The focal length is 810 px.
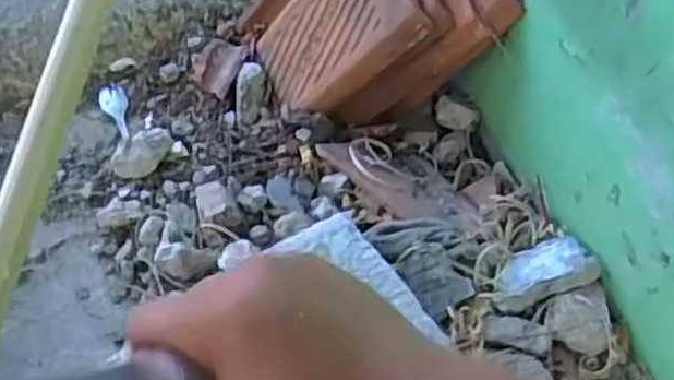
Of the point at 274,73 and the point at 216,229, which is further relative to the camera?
the point at 274,73

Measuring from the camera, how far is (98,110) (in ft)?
3.494

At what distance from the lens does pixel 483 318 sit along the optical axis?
871 millimetres

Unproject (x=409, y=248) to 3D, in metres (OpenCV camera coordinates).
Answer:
(0.079, 0.065, 0.897)

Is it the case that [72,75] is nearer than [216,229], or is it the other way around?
[72,75]

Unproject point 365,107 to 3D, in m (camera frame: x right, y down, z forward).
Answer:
(0.036, -0.105, 1.035)

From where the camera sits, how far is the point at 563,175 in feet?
2.970

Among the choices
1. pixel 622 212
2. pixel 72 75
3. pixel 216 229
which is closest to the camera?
pixel 72 75

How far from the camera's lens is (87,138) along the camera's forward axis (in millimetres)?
1042

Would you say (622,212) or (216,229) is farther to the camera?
(216,229)

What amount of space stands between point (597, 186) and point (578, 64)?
0.126 metres

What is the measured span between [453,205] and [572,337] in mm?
208

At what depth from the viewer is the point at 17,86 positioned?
105.7cm

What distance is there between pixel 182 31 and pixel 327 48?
23.9 cm

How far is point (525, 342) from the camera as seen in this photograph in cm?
84.8

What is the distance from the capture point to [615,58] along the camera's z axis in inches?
31.01

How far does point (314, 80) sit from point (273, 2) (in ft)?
0.514

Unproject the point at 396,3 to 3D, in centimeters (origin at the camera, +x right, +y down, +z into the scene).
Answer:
(6.7, -21.3, 93.3)

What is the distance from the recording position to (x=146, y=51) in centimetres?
110.3

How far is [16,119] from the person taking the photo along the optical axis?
1.046 meters

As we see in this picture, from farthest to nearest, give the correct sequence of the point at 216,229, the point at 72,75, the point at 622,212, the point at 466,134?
1. the point at 466,134
2. the point at 216,229
3. the point at 622,212
4. the point at 72,75

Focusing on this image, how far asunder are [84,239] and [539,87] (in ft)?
1.831

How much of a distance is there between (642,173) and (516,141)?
8.45 inches
